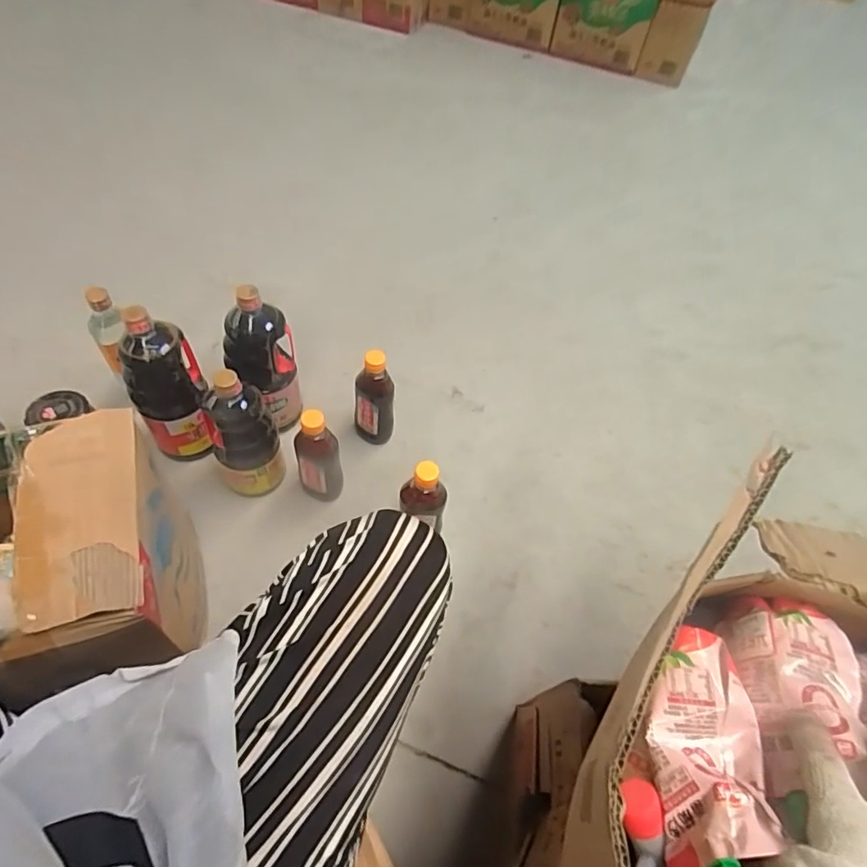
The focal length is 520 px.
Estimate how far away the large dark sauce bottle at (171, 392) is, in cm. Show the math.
Edges: (132, 306), (195, 460)
Physical size ≈ 26.5 cm
Size in pixels = √((195 - 132)² + (460 - 306)²) = 166 px
Depth = focal length × physical size / size in pixels = 520 × 26.5 / 166 = 83.0 cm
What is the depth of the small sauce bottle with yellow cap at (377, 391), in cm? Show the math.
Edges: (375, 349), (373, 444)
Physical size ≈ 16.8 cm
Size in pixels = √((375 - 373)² + (444 - 349)²) = 95 px
Depth = focal length × physical size / size in pixels = 520 × 16.8 / 95 = 92.0 cm
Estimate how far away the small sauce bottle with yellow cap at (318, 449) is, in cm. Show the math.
Edges: (310, 409), (326, 501)
Physical size ≈ 15.0 cm
Size in pixels = √((326 - 310)² + (501 - 409)²) = 93 px
Depth = focal length × physical size / size in pixels = 520 × 15.0 / 93 = 83.9 cm
